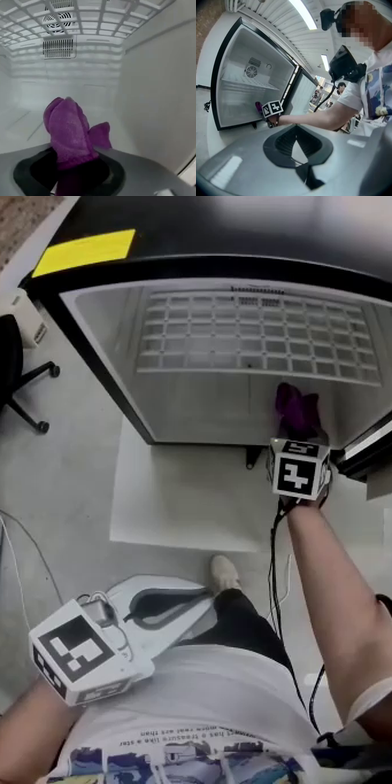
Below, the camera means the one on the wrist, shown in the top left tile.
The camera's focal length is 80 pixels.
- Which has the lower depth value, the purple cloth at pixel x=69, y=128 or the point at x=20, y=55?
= purple cloth at pixel x=69, y=128
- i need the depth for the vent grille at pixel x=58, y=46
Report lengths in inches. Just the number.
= 7.4
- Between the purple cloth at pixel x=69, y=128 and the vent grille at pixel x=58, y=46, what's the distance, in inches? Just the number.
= 8.5
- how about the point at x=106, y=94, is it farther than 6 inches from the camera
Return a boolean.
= true
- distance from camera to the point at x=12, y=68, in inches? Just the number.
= 6.7
